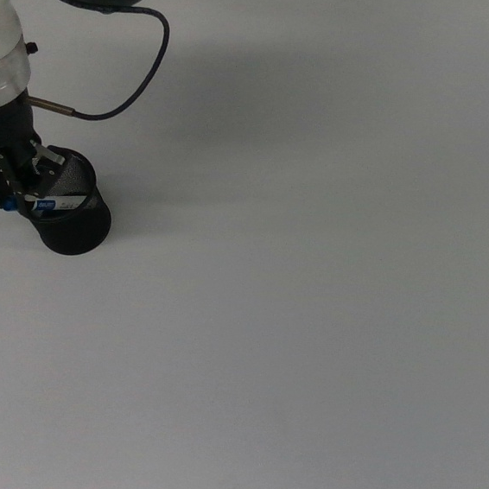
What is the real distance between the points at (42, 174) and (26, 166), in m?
0.036
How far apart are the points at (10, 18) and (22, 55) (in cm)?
3.7
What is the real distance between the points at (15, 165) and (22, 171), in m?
0.018
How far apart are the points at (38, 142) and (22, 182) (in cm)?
5.5
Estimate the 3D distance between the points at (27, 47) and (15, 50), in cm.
4.7
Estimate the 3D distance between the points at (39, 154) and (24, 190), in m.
0.063
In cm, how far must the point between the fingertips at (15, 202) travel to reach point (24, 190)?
5.1
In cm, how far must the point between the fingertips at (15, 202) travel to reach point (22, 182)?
6.1
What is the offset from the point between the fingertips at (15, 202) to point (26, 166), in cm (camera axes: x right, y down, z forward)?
3.1, -3.3, -5.2
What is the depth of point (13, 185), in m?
0.750
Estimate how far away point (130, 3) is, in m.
0.617
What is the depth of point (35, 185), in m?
0.741
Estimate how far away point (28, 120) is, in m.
0.685
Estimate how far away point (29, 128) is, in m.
0.695
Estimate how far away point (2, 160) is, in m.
0.708
